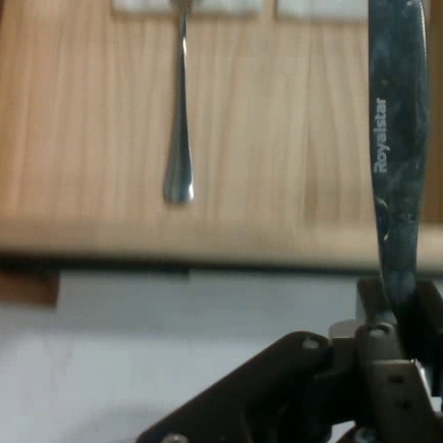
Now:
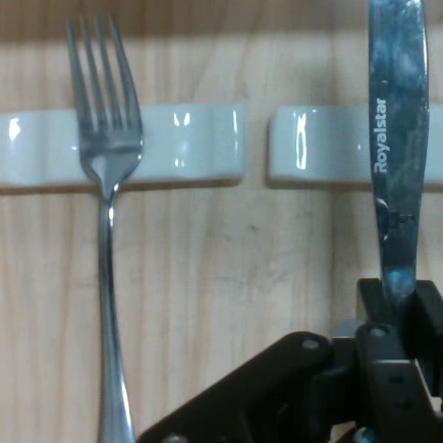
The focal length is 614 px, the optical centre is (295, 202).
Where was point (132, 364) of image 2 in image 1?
[190, 114]
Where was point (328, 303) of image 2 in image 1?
[306, 85]
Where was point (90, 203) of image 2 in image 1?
[170, 26]
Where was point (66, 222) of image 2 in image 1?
[155, 35]
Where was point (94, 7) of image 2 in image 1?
out of view
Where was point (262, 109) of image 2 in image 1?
out of view
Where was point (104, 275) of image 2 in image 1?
[176, 64]
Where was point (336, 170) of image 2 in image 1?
[315, 12]
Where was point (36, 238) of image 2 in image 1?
[136, 44]
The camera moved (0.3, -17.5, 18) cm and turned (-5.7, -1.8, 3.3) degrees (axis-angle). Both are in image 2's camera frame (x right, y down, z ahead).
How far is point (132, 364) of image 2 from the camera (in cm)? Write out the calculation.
Match in image 1: (190, 114)
Lens distortion: small
Without the rotation = (190, 114) rotated by (5.7, 1.8, -3.3) degrees = (201, 57)
Disparity in y = 57 - 364 = -307 px
Pixels from centre = 57 - 202 = -145 px
Depth = (focal length * move down - pixels from centre * move ahead) / disparity = (614 * (-17.5) - (-145) * 18) / (-307) = (-10745 - (-2610)) / (-307) = -8135 / (-307) = 26.5 cm
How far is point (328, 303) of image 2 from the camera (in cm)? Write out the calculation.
Match in image 1: (306, 85)
Lens distortion: small
Without the rotation = (306, 85) rotated by (5.7, 1.8, -3.3) degrees = (317, 19)
Disparity in y = 19 - 303 = -284 px
Pixels from centre = 19 - 202 = -183 px
Depth = (focal length * move down - pixels from centre * move ahead) / disparity = (614 * (-17.5) - (-183) * 18) / (-284) = (-10745 - (-3294)) / (-284) = -7451 / (-284) = 26.2 cm
